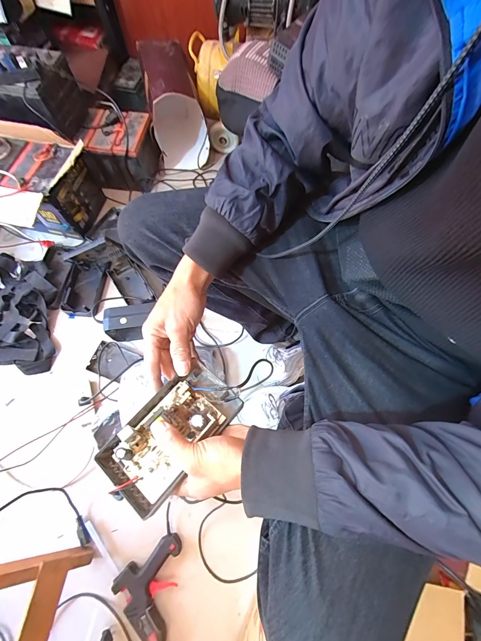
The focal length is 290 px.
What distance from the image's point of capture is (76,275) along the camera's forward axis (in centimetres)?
89.4

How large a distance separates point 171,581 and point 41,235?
3.416 feet

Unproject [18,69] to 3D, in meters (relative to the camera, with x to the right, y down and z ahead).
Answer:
(-0.535, -0.604, 0.691)

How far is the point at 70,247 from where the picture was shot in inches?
36.48

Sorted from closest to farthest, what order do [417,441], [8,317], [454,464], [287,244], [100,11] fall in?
[454,464]
[417,441]
[287,244]
[8,317]
[100,11]

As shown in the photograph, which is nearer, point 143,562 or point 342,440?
point 342,440

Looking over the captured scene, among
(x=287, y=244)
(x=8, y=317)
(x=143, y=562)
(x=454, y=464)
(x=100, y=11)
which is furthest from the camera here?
(x=100, y=11)

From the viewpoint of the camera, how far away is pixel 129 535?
67.6cm

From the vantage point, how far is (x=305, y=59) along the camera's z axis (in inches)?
10.91

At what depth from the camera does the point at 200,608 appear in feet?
2.051

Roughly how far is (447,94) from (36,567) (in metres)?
0.892

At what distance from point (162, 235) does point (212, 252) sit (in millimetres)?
113

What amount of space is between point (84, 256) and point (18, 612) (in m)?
0.841

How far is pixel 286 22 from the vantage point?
0.795 metres

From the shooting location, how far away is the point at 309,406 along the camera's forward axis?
14.63 inches

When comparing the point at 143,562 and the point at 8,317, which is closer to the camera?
the point at 143,562

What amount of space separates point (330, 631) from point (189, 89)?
125.8cm

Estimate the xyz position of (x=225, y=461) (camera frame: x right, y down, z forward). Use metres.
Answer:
(-0.016, 0.146, 0.297)

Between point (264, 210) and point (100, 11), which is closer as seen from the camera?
point (264, 210)

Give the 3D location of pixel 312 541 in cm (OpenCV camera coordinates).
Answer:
(6.9, 21.3, 27.7)

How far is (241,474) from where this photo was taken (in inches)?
11.46

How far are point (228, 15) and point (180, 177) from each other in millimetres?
450

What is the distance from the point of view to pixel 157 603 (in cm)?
62.2
